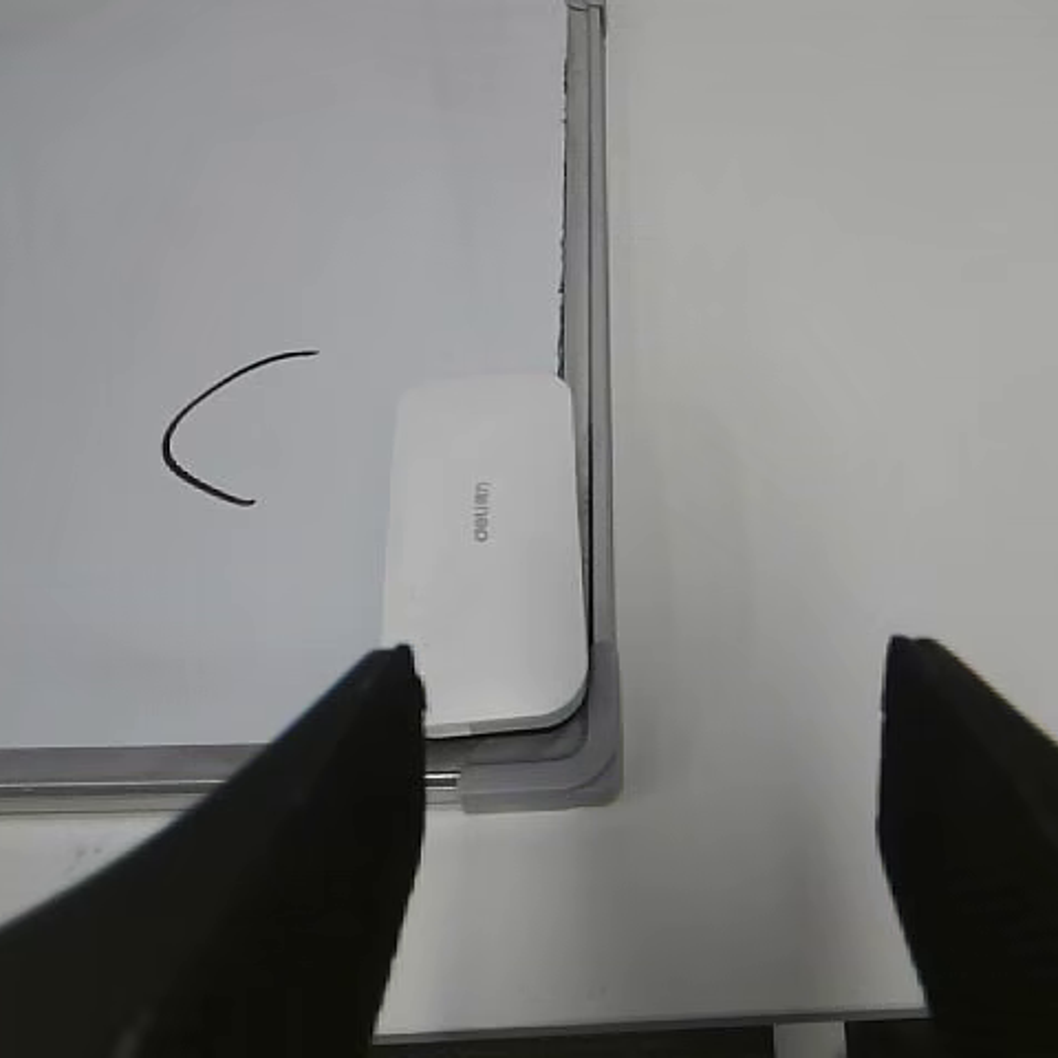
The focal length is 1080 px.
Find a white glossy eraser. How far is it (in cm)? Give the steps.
Pixel: (486, 596)
Edges: (387, 561), (580, 550)
Size in pixels = sqrt((580 - 387)^2 + (561 - 550)^2) = 193 px
Physical size ≈ 6.2 cm
Depth = focal length * physical size / size in pixels = 1080 * 6.2 / 193 = 34.7 cm
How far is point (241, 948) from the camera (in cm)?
7.0
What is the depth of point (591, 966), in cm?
30.4
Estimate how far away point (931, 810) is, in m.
0.10
